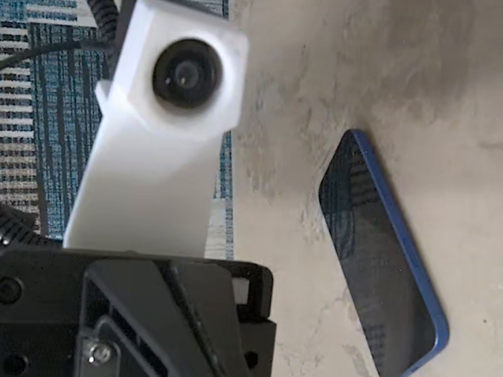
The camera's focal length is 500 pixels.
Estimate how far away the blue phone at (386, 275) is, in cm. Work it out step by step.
Real span ≈ 15.4 cm
Opposite edges: (340, 140), (418, 366)
Span in the image = √((418 - 340)² + (366 - 140)²) = 239 px
Distance from the camera = focal length × real span / span in the image = 500 × 15.4 / 239 = 32.2 cm
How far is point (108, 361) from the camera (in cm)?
15.3
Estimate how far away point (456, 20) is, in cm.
25.0
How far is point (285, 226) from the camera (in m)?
0.49
